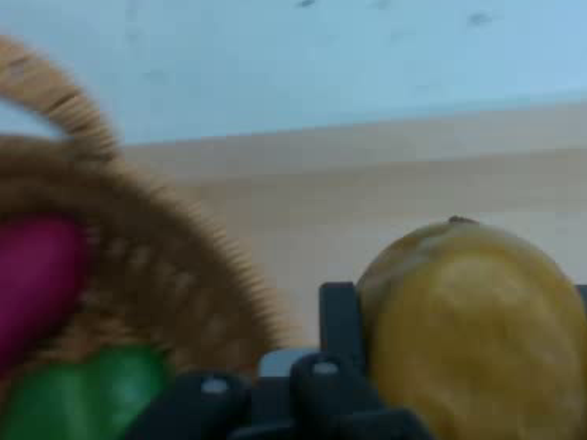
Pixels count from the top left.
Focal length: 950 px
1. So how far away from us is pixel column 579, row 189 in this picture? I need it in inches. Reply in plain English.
Around 15.0 inches.
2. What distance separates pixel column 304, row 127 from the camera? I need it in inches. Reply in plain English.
About 16.1 inches from the camera.
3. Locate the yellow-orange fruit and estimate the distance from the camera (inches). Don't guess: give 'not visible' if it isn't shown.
column 480, row 355, 5.8 inches
